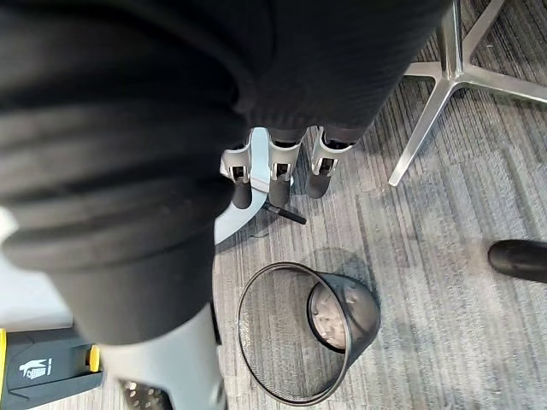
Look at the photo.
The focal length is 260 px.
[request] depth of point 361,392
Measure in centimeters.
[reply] 58 centimeters
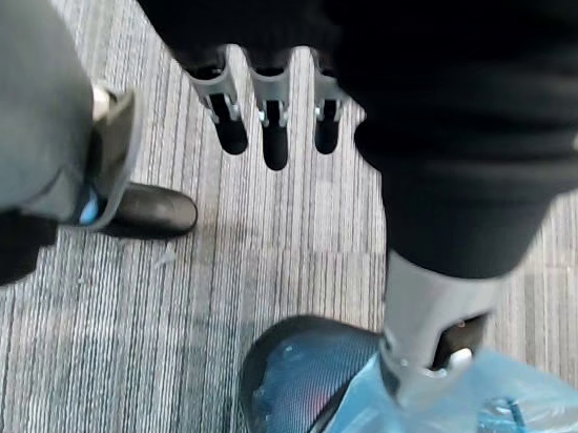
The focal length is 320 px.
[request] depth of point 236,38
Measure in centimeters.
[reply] 7 centimeters
